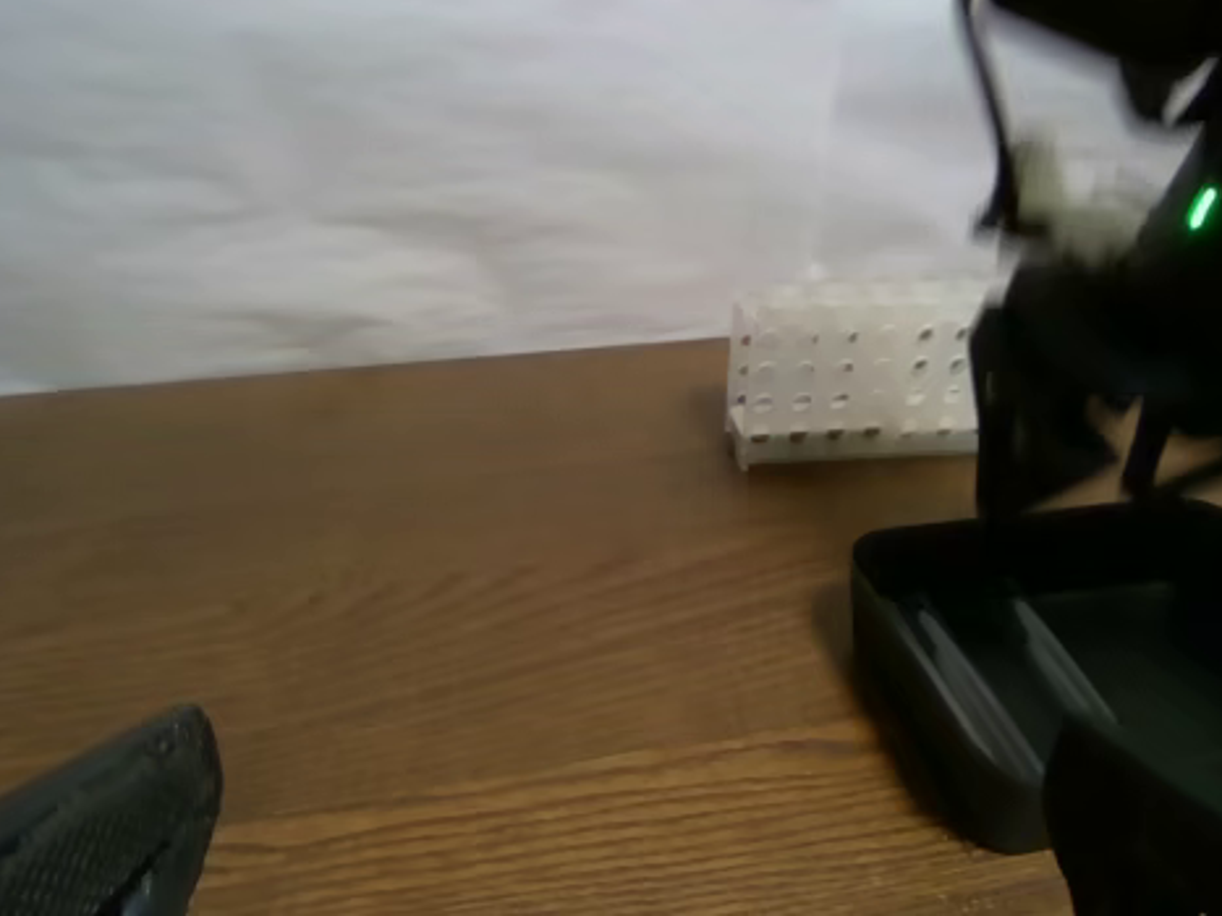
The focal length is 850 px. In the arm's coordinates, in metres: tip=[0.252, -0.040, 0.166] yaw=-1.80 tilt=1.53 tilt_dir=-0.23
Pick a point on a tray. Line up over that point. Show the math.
Tray: at (1168, 658)
Spot straight below the gripper: below the image
Offset right in the image: about 0.222 m
Offset up in the image: about 0.206 m
Image right, in the arm's axes = (cos(yaw), sin(yaw)) = (cos(-1.80), sin(-1.80)) = (-0.227, -0.974)
Image up, in the arm's axes = (-sin(yaw), cos(yaw)) = (0.974, -0.227)
Move = offset right * image right + offset up * image up = 0.222 * (-0.227, -0.974) + 0.206 * (0.974, -0.227) = (0.150, -0.263) m
Target = tip + move = (0.252, -0.040) + (0.150, -0.263) = (0.402, -0.303) m
Distance to move = sqrt(0.150^2 + (-0.263)^2) = 0.303 m
Lined up already (within 0.02 m)? 0.303 >= 0.02, so no
